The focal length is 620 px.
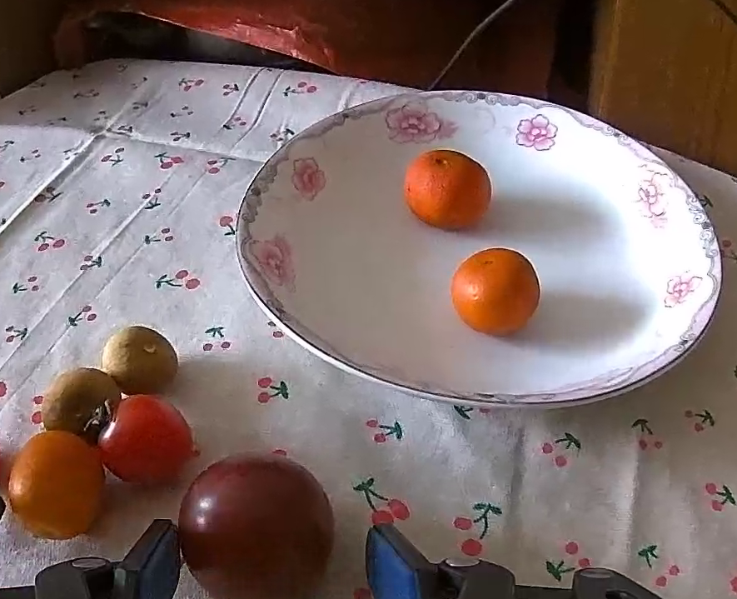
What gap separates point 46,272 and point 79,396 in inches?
4.01

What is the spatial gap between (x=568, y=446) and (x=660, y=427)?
0.119 feet

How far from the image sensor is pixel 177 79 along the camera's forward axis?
1.226 feet

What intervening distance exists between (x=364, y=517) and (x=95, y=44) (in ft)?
1.298

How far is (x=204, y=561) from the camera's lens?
139mm

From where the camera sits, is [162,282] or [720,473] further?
[162,282]

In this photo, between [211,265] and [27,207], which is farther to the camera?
[27,207]

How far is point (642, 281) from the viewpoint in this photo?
22.5cm

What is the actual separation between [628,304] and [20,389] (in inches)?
9.21

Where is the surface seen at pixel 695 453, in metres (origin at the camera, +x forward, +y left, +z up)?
(0.184, -0.113, -0.047)

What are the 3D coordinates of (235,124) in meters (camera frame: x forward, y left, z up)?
(0.337, 0.073, 0.101)

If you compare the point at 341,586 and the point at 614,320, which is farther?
the point at 614,320

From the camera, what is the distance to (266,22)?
35.0cm

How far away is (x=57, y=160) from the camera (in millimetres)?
321

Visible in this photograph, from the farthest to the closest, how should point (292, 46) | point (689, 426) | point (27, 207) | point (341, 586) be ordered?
point (292, 46), point (27, 207), point (689, 426), point (341, 586)

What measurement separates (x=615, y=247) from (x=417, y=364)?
4.16 inches

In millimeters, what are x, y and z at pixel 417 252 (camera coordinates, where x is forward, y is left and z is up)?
(248, -20, 19)

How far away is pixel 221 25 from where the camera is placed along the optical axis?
357mm

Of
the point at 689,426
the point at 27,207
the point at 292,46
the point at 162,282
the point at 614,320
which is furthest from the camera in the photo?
the point at 292,46

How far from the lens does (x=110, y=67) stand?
1.328 ft

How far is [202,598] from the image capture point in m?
0.156

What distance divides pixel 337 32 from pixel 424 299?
0.205 m

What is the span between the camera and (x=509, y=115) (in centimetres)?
28.4
